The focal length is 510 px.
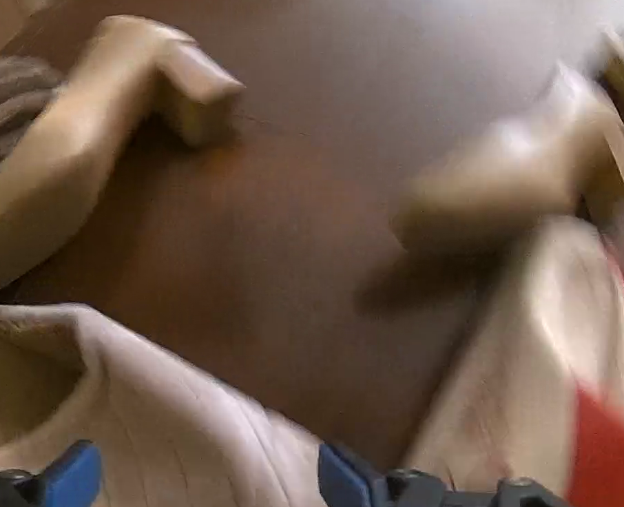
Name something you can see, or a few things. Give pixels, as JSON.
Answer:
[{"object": "cream fleece-lined slipper boot", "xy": [154, 434]}]

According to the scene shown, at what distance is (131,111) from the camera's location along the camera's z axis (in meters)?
0.262

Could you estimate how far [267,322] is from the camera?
259 mm

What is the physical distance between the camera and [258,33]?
0.332 meters

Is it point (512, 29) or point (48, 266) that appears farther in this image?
point (512, 29)

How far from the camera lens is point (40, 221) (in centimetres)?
22.8

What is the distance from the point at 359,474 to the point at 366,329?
16.3 centimetres

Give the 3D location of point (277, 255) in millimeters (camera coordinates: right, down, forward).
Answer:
(-18, 1, 274)

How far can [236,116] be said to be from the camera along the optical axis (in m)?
0.306

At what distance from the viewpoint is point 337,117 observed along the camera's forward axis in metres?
0.310

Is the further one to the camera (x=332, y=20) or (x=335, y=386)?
(x=332, y=20)

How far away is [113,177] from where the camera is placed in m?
0.284

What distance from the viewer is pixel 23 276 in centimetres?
25.3

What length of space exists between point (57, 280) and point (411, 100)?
24.3cm

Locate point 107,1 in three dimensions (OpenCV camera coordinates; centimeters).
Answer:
(-14.7, -20.6, 34.2)

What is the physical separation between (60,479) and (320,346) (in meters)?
0.180

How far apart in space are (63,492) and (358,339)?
19.1 centimetres
